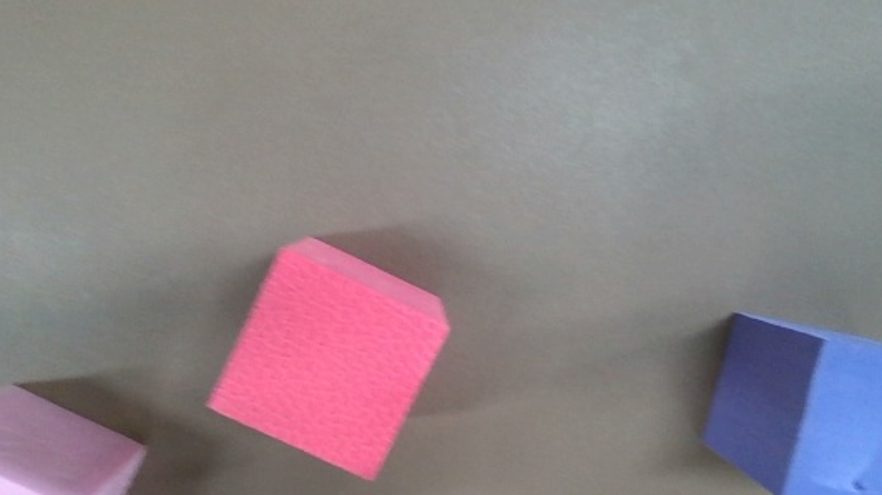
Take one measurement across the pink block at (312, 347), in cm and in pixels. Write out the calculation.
Physical size ≈ 6.0 cm
Opposite edges: (250, 317), (414, 396)
Size in pixels = sqrt((414 - 250)^2 + (396 - 317)^2) = 182 px
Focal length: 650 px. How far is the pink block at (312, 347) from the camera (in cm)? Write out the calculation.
Distance = focal length * physical size / size in pixels = 650 * 6.0 / 182 = 21.4 cm
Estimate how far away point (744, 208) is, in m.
0.274
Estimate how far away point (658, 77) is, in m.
0.266
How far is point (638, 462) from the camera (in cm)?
28.6
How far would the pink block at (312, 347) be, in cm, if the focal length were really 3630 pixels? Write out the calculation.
Distance = focal length * physical size / size in pixels = 3630 * 6.0 / 182 = 119.7 cm
